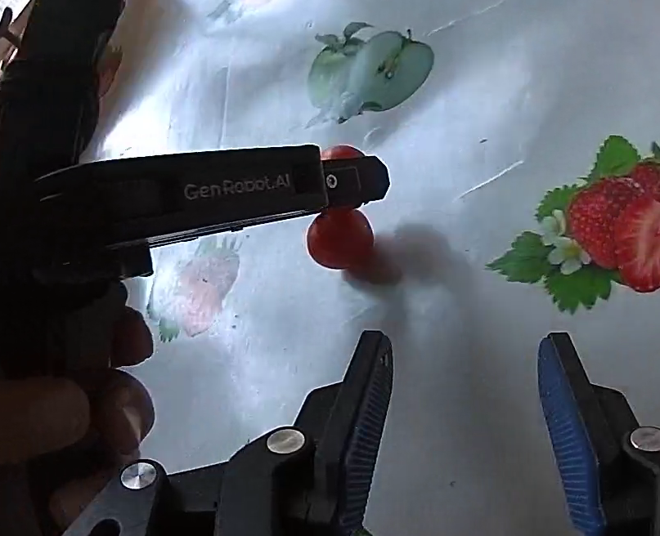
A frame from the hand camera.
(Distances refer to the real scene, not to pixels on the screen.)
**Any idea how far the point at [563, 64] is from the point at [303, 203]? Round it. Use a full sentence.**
The actual distance between the point at [563, 64] and the point at [303, 203] is close to 6in.

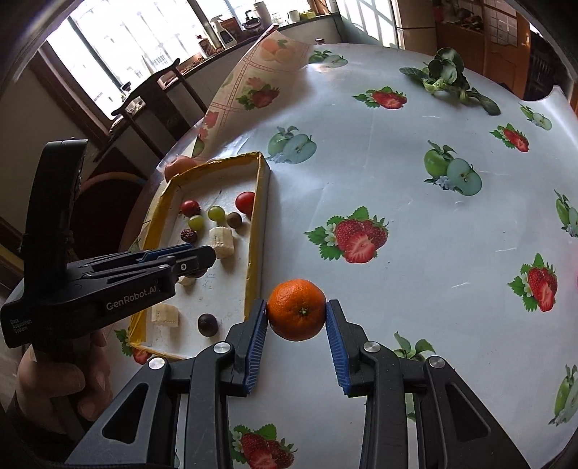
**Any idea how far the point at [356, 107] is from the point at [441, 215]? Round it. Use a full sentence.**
The actual distance between the point at [356, 107] and the point at [441, 215] is close to 9in.

